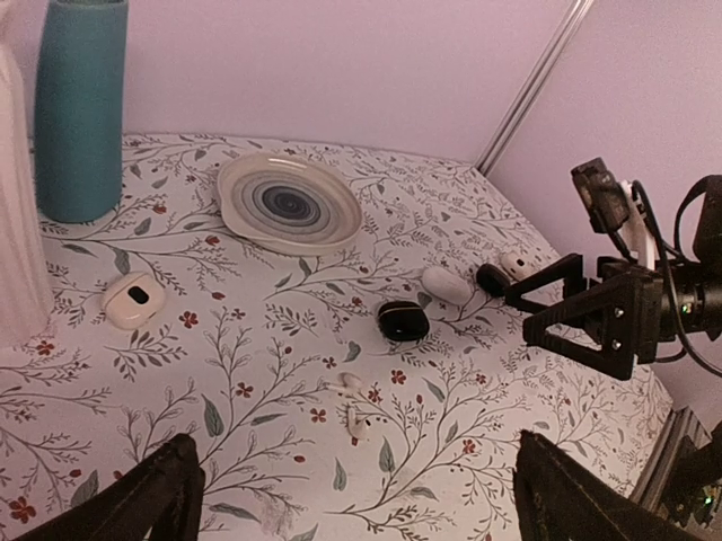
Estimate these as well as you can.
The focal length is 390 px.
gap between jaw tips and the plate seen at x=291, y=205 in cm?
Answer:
39.6 cm
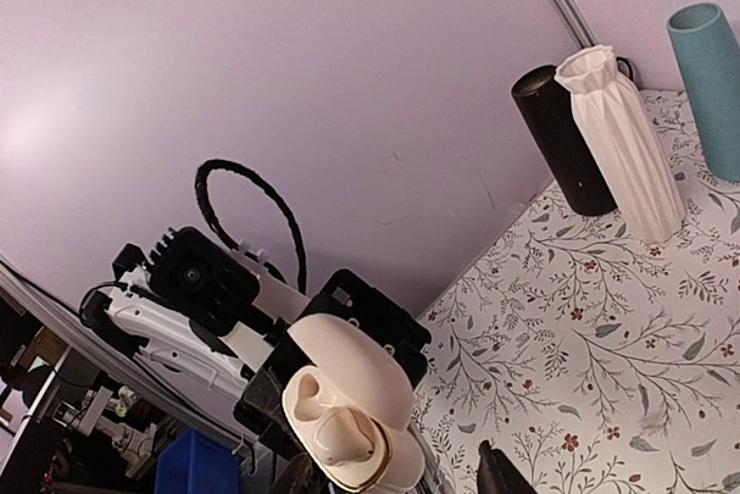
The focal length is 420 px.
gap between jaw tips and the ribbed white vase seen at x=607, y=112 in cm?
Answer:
38.7 cm
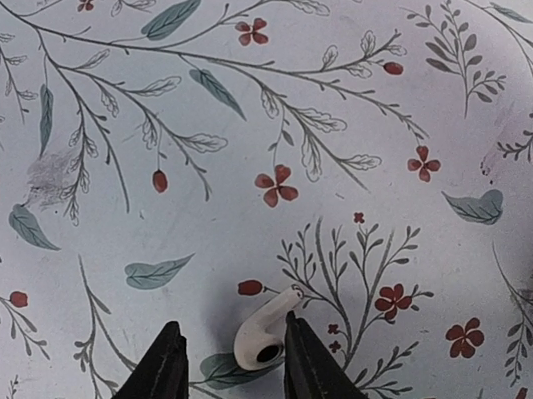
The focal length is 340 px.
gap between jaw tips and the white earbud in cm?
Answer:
1.3 cm
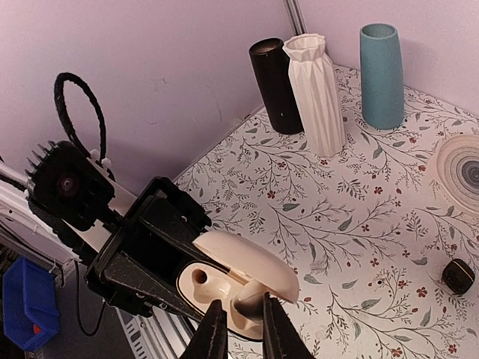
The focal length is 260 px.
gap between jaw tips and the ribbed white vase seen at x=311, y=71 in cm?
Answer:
36.0 cm
